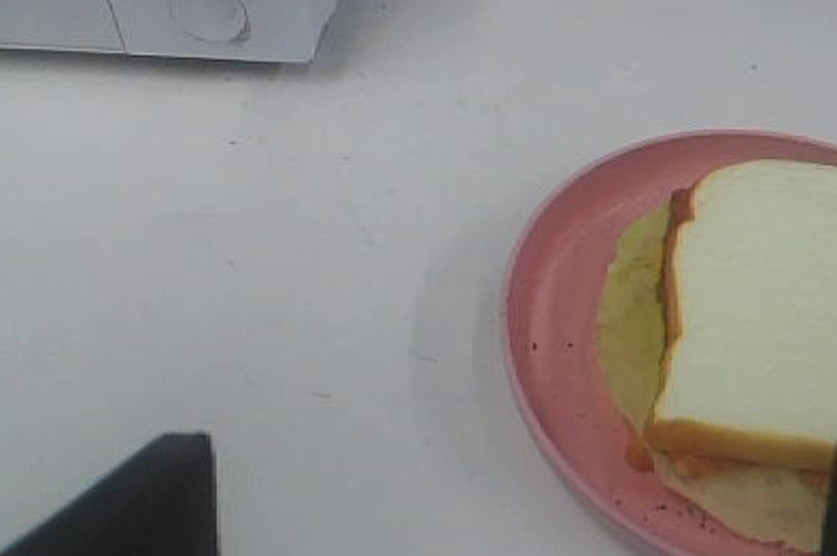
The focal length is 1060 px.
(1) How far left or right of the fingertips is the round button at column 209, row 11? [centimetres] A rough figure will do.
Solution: Something like 14 centimetres left.
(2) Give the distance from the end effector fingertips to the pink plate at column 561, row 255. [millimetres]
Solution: Close to 326 millimetres.
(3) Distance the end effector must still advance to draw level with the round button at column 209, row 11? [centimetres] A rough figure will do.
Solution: 41 centimetres forward.
